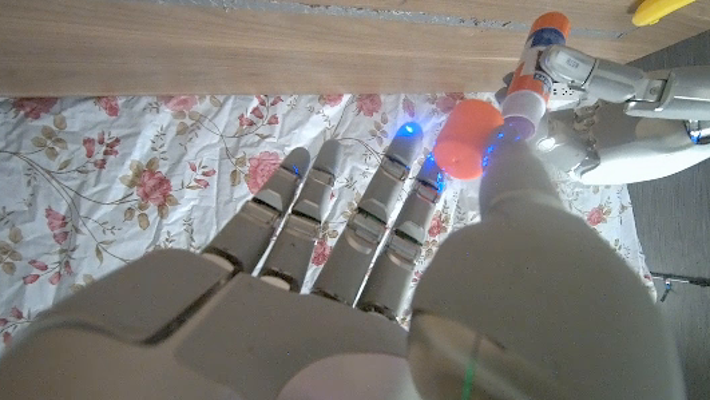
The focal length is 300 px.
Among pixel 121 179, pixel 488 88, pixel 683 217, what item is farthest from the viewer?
pixel 683 217

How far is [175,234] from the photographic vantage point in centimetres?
53.9

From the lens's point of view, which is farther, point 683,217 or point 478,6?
point 683,217

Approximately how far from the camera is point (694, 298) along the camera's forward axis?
1468 mm

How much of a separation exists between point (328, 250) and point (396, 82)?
0.35 m

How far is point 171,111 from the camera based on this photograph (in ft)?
1.80

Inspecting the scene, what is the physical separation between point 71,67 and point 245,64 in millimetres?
219

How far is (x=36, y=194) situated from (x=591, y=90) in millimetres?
721

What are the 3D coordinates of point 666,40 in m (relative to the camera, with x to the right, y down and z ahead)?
(0.643, -0.301, 0.634)

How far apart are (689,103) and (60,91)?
0.71 metres

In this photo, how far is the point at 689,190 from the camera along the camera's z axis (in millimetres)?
1430

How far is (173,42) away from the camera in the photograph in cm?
39.5

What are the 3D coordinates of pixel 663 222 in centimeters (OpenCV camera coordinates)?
(161.5, 11.4, 153.6)

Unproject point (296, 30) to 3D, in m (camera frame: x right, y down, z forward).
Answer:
(-0.076, -0.202, 0.408)

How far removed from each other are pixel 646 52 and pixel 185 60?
935 mm

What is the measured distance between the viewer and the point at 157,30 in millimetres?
368

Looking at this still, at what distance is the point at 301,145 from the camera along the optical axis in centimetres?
62.4

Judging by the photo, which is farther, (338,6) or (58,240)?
(58,240)

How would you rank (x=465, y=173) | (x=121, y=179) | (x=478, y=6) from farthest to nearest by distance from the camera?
(x=121, y=179) > (x=478, y=6) > (x=465, y=173)

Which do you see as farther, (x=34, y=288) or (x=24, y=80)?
(x=34, y=288)

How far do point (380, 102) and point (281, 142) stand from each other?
0.24 m

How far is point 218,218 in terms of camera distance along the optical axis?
1.848 ft

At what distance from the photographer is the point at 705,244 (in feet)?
4.62
